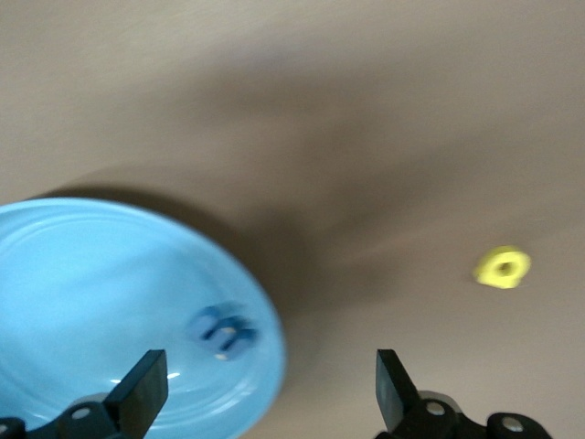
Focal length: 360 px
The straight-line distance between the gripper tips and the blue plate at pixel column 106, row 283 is 107 mm.
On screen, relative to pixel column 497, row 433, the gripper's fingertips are higher.
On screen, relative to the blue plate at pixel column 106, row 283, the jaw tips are lower.
